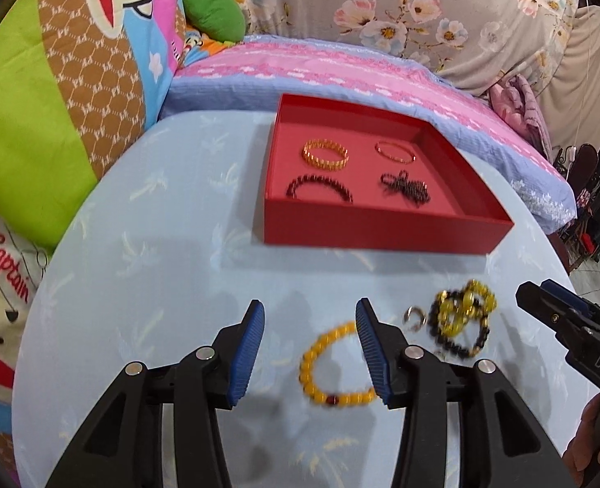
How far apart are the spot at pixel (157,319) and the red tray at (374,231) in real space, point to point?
0.170 m
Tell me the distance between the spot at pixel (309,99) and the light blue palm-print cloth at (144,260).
0.294 m
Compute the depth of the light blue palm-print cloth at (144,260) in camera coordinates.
0.173 m
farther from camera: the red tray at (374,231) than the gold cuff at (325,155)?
no
